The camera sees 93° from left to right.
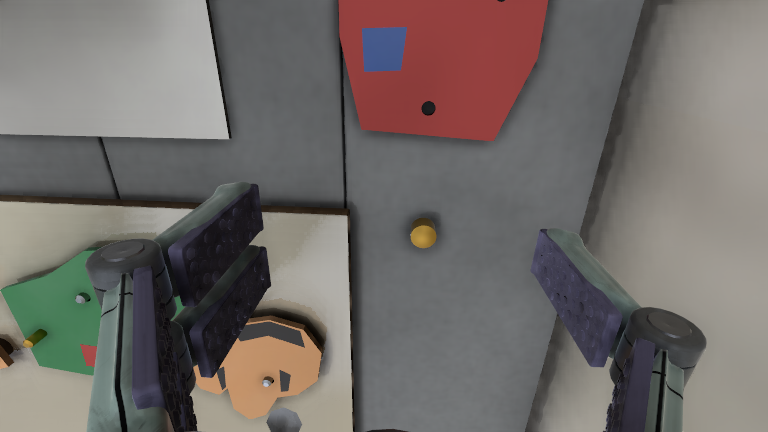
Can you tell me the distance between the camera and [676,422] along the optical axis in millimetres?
68

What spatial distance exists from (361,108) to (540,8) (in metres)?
0.089

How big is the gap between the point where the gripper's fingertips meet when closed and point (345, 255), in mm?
80

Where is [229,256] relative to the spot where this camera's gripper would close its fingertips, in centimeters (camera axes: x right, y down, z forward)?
(-5.3, -0.1, -1.9)

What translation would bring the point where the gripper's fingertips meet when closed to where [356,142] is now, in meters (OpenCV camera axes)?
(-0.019, -0.052, 0.057)

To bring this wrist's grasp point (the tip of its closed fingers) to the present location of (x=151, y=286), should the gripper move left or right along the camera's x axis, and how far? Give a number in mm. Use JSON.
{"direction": "left", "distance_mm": 53}

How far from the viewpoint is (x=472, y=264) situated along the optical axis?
0.708ft

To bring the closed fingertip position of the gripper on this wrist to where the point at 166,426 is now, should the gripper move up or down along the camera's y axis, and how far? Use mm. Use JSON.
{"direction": "down", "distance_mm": 17}

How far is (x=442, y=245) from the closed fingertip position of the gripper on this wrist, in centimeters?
8.5

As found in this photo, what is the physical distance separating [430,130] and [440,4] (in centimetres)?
5.4

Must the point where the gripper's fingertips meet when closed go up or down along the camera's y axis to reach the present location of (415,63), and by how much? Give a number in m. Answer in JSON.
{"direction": "up", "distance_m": 0.084}

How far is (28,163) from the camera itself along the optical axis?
0.204 meters

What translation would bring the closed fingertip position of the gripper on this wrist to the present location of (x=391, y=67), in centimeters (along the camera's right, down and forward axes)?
(-0.1, -8.3, 3.7)

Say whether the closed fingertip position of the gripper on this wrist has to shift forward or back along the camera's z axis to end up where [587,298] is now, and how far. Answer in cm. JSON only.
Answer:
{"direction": "back", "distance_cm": 3.2}

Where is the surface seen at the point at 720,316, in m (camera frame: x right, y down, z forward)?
(0.121, 0.036, 0.131)

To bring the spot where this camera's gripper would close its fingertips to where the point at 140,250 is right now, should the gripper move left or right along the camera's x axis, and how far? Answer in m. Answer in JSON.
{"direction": "left", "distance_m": 0.062}

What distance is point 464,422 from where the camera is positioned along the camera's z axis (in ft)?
0.899

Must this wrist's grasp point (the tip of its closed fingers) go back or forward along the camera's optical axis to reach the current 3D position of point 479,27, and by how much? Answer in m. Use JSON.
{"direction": "forward", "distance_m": 0.028}

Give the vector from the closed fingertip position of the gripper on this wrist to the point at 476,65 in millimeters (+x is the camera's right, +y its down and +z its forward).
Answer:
(37, -83, 35)

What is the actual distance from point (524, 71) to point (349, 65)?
0.081 meters
